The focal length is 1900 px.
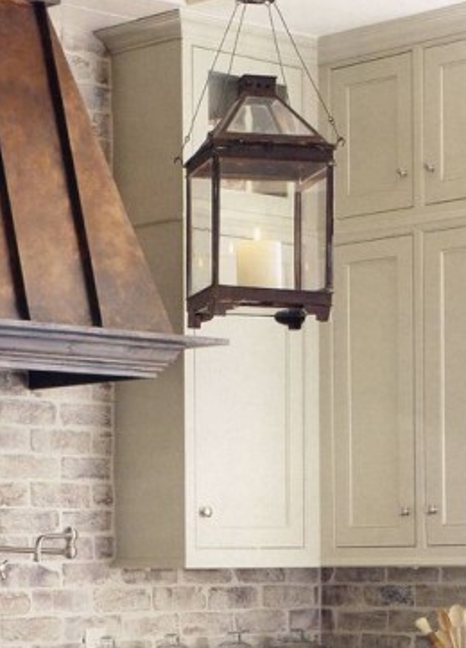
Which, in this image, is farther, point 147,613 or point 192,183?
point 147,613

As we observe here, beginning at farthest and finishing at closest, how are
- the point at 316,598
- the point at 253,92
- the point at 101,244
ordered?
1. the point at 316,598
2. the point at 101,244
3. the point at 253,92

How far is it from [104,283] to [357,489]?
1202 millimetres

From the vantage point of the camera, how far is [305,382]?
20.0 feet

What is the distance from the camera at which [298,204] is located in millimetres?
3687

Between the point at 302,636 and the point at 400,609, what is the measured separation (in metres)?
0.36

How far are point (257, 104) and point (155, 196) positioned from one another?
2307mm

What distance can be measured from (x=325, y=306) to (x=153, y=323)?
67.5 inches

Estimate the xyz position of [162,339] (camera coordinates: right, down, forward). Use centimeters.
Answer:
(-20, 4, 532)

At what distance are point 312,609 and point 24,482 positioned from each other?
4.10ft

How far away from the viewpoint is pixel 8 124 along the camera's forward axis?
5.25 metres

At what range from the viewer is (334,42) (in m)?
6.16

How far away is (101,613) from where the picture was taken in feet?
19.1

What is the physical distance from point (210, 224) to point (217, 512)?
2247 mm

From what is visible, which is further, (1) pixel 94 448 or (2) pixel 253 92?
(1) pixel 94 448

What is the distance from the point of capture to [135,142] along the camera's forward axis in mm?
5965

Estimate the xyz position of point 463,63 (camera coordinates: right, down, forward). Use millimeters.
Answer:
(691, -782, 5820)

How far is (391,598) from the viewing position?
20.4 ft

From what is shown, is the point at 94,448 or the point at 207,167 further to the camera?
the point at 94,448

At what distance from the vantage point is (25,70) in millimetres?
5365

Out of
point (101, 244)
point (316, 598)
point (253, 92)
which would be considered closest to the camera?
point (253, 92)

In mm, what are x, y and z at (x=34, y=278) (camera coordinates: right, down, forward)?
(-535, -124, 5135)

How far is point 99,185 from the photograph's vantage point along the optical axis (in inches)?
214
